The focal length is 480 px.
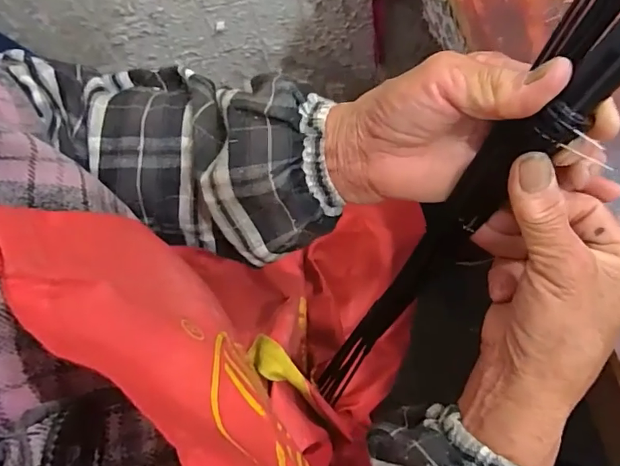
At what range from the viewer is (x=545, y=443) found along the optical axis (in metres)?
0.20

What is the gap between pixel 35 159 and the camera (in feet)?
0.72

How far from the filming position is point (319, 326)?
1.585 feet

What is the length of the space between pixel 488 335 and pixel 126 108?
0.24 metres

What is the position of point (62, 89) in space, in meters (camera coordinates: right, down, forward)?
(-0.133, -0.079, 0.285)

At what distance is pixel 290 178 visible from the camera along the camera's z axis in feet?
0.86

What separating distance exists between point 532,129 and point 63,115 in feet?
0.80

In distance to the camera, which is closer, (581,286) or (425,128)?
(581,286)

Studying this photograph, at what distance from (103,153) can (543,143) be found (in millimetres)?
229

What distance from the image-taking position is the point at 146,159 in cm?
28.2

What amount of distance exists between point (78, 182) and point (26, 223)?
0.139 feet

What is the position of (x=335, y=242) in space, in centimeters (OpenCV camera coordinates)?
(3.0, 1.0, 51.9)

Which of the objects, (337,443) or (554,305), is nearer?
(554,305)

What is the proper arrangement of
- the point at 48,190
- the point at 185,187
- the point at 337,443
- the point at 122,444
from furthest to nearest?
the point at 337,443, the point at 185,187, the point at 48,190, the point at 122,444

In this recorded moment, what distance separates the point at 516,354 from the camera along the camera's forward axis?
0.21 m

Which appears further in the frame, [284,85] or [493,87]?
[284,85]

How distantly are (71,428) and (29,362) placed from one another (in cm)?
2.8

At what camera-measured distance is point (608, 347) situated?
0.20m

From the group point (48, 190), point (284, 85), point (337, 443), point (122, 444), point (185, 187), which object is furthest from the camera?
point (337, 443)

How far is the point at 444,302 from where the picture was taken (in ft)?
2.62

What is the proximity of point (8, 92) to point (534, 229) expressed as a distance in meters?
0.26

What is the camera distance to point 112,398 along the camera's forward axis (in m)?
0.20

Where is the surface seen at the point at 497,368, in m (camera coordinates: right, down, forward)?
(0.092, 0.066, 0.225)
